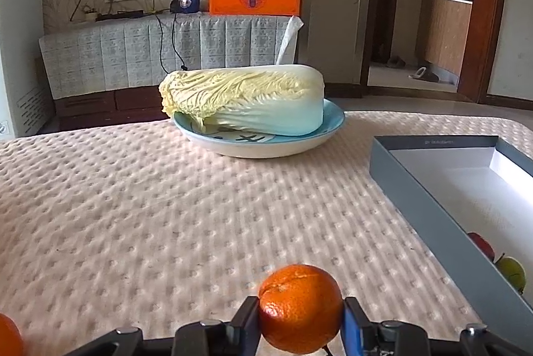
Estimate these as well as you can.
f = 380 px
How far away does the cloth-covered cabinet sit from the point where this was shot? 147.9 cm
Distance of the Chinese cabbage at (247, 100) relative to the cloth-covered cabinet at (139, 50)? 141.0 cm
how wide would u say the Chinese cabbage is 7.5 cm
